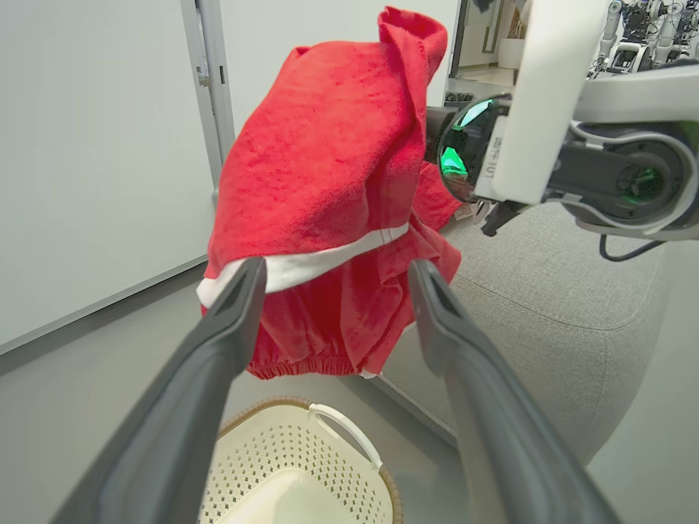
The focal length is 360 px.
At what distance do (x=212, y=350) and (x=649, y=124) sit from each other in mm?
182

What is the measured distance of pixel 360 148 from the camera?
5.78 inches

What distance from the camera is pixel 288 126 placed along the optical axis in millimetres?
155

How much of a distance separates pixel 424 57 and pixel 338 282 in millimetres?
110

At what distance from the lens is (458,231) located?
1.538ft

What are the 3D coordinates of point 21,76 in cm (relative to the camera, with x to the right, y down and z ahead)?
(-50.0, -28.4, 48.3)

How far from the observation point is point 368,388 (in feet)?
2.198

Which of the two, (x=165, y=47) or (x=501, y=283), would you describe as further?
(x=165, y=47)

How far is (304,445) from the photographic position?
1.625 ft

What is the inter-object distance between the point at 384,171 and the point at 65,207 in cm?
69.1

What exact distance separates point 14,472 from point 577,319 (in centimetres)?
80.8

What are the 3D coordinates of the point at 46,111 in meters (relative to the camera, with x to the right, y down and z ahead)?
(-0.489, -0.244, 0.523)

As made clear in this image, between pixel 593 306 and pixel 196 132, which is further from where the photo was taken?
pixel 196 132

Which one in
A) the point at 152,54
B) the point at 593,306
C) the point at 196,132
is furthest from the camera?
the point at 196,132

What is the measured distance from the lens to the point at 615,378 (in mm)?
372

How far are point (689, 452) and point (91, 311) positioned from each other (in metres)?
1.132

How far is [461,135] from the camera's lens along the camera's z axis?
0.159 meters

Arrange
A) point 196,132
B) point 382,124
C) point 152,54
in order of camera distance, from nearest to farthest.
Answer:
point 382,124
point 152,54
point 196,132

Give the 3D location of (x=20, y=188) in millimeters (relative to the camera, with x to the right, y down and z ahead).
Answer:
(-543, -121, 537)

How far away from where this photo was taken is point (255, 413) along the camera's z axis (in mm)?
461

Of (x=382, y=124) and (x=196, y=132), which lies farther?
(x=196, y=132)

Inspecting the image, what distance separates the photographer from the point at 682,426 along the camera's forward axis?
2.121ft

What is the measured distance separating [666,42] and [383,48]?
3.050 m
